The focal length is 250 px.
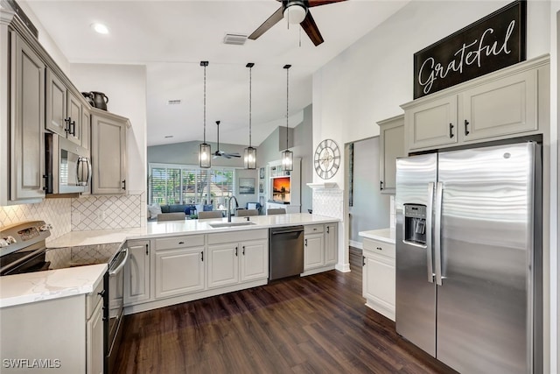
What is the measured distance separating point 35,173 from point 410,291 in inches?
116

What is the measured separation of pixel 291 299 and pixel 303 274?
0.79 meters

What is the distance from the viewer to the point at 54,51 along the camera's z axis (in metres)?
2.75

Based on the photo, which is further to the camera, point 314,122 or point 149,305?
point 314,122

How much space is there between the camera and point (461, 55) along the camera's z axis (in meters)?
2.35

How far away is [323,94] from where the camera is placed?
4.52m

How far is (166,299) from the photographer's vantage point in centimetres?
294

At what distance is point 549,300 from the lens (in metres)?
1.47

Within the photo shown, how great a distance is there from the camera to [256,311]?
2852 mm

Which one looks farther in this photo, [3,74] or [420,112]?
[420,112]

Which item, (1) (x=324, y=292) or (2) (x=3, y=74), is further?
(1) (x=324, y=292)

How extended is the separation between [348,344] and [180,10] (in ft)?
11.8

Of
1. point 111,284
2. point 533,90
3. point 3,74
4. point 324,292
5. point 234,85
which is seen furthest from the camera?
point 234,85

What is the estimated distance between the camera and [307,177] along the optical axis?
682 cm

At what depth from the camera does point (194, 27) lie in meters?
2.73

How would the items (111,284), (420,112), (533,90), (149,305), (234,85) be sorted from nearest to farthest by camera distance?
(533,90)
(111,284)
(420,112)
(149,305)
(234,85)

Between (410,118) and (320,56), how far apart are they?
2.24 meters

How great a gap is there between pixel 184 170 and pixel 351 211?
6.54 meters

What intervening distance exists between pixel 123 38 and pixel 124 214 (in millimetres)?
2116

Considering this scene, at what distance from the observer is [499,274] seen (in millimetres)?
1610

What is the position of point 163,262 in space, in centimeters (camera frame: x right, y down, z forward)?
(-135, 87, 285)

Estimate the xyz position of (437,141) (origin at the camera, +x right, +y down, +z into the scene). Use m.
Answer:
(1.37, -0.40, 2.14)

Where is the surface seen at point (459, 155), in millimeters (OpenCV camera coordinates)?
(1327, -233, 1812)
